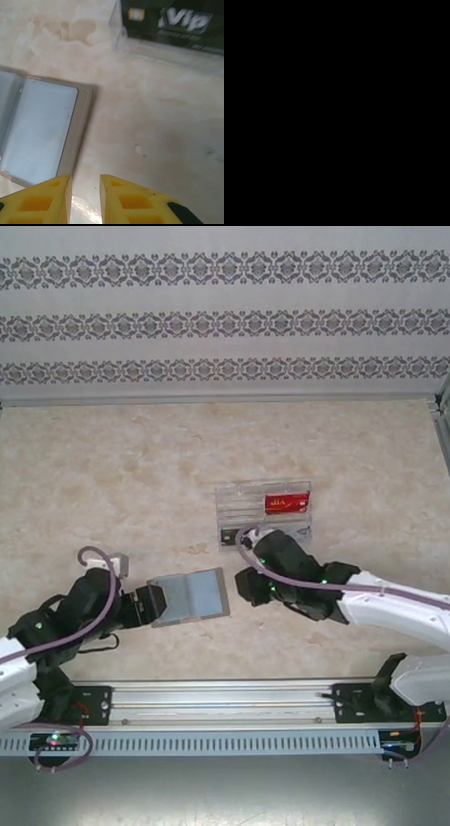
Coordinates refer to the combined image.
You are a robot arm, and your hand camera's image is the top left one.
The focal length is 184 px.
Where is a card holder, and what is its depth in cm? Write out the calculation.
Position in the image: (20, 128)
Edges: (0, 174), (22, 71)
Size in pixels = √((22 - 0)² + (174 - 71)²) = 105 px
Actual size ≈ 10.9 cm
Distance = focal length × actual size / size in pixels = 184 × 10.9 / 105 = 19.1 cm
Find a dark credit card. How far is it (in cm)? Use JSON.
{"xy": [178, 21], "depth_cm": 12.2}
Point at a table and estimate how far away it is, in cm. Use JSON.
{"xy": [159, 140], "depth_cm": 14.3}
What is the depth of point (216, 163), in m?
0.13
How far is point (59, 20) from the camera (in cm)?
19.2
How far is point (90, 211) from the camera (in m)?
0.15
